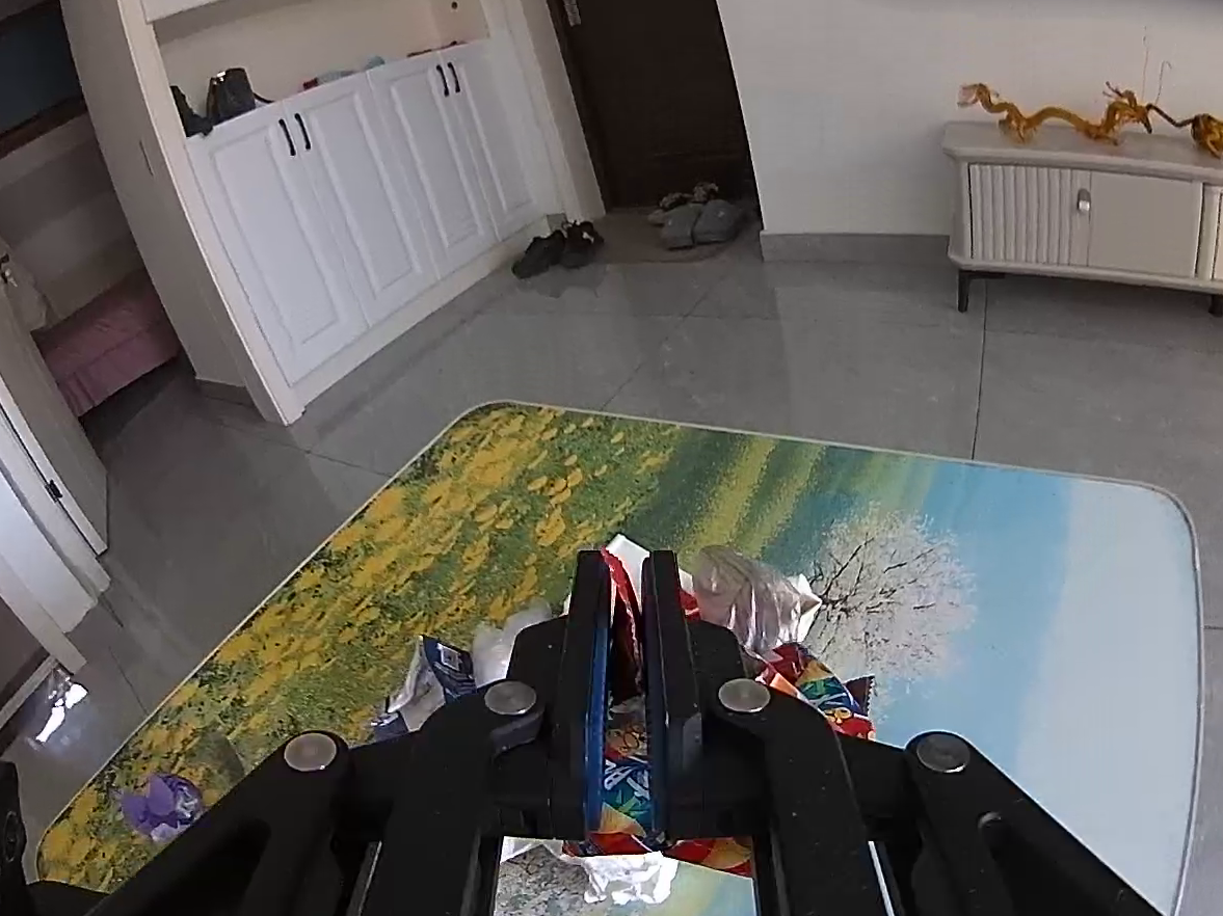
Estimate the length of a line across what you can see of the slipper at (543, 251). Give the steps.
Actual size ≈ 24.2 cm
Endpoints: (518, 277), (563, 232)
Apparent size = sqrt((563 - 518)^2 + (277 - 232)^2) = 64 px
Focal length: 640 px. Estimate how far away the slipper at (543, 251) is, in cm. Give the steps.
Distance = focal length * actual size / apparent size = 640 * 24.2 / 64 = 242.0 cm
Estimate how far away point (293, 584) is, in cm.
43.6
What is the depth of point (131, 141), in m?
1.455
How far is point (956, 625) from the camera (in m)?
0.276
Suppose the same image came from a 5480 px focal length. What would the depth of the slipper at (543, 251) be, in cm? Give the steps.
Distance = focal length * actual size / apparent size = 5480 * 24.2 / 64 = 2072.1 cm
